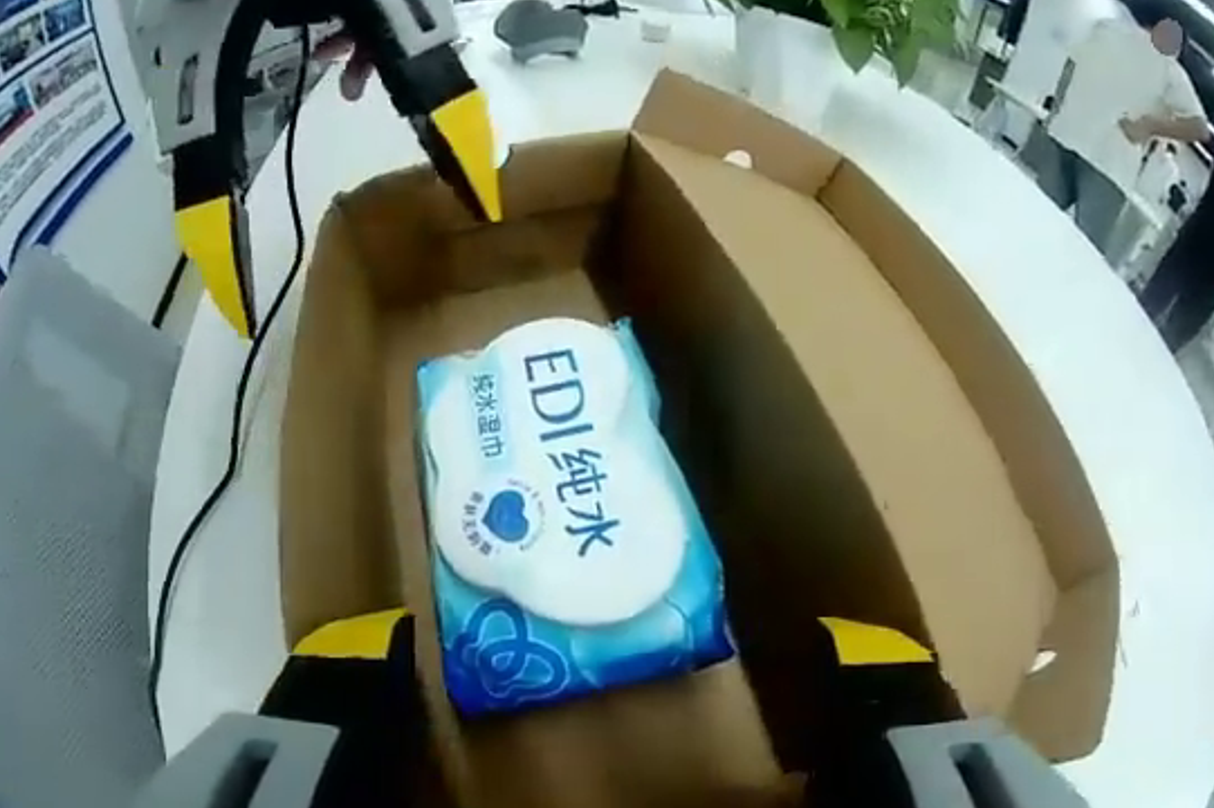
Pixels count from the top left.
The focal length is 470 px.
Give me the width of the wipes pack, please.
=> ~0.079 m.
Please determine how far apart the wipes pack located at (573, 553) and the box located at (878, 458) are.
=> ~0.091 m.
